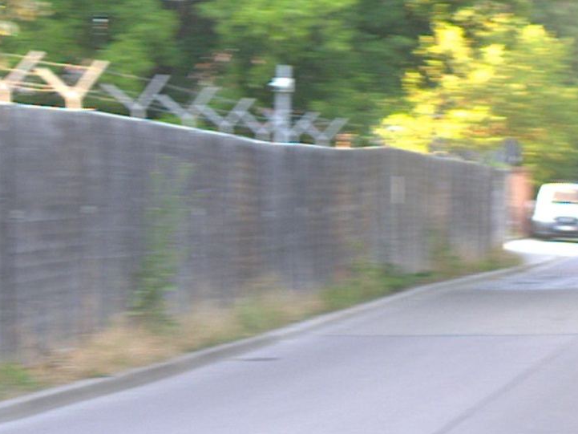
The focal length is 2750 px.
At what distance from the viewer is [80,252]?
2266 cm

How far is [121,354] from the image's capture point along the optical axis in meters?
22.8

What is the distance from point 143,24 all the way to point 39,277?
1764 centimetres

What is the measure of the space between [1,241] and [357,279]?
52.5 ft

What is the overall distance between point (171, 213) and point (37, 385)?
16.9 feet

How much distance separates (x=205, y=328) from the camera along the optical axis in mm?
26518

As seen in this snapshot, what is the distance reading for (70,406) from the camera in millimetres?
20331

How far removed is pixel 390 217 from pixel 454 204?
26.9 feet

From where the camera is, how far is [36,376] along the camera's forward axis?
20826 millimetres

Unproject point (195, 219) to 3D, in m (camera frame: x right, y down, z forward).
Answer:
(-0.87, 0.02, 25.43)

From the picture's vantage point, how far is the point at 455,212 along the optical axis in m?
49.3

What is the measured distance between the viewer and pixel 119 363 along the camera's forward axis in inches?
889

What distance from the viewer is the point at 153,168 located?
25.1 meters

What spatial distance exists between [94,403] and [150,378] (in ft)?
6.38

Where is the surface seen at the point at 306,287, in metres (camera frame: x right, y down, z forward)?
(0.21, 0.86, 33.89)

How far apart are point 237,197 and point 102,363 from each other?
7.13m

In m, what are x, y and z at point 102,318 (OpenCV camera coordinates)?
(-1.59, 0.86, 23.36)

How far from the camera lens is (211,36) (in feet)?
143
